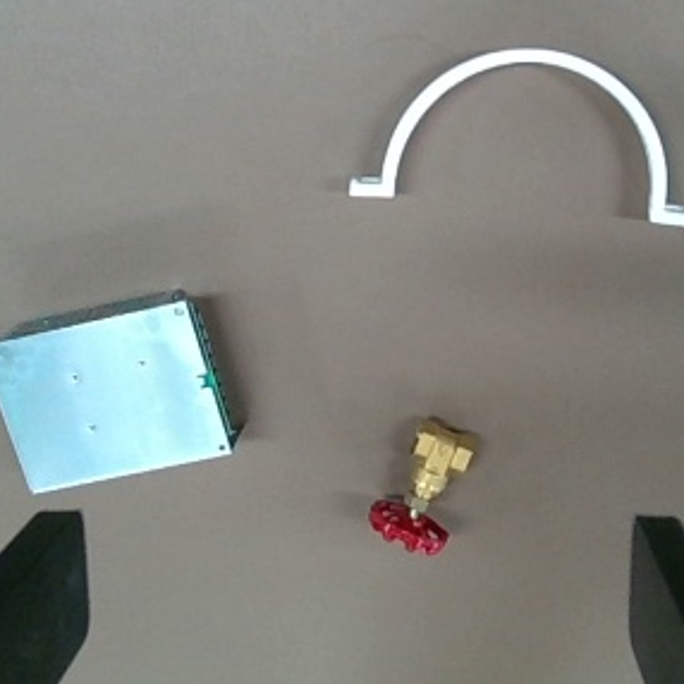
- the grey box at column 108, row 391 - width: 13.2 centimeters
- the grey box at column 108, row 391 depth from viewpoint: 54.3 centimeters
